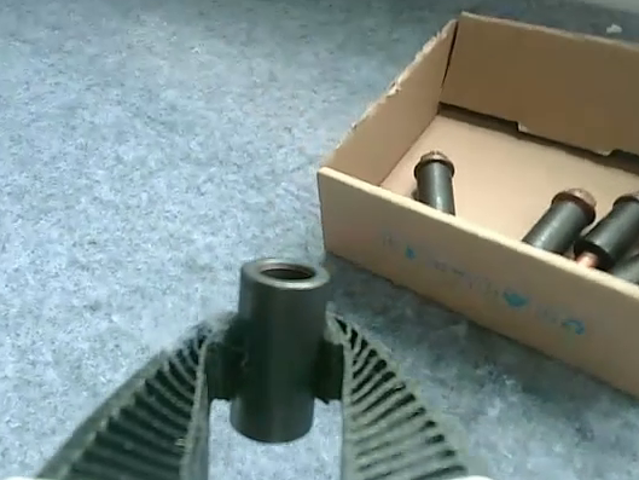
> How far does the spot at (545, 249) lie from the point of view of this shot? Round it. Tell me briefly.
From the viewpoint of this photo, the spot at (545, 249) is 9in away.
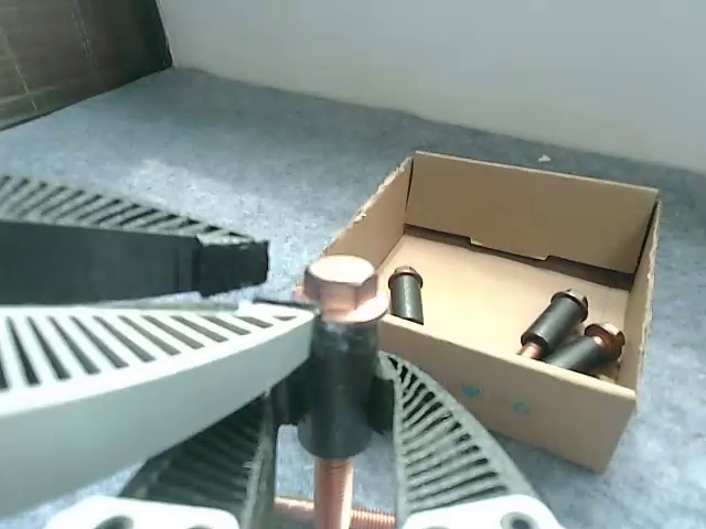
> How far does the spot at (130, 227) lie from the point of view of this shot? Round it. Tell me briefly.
From the viewpoint of this photo, the spot at (130, 227) is 4in away.
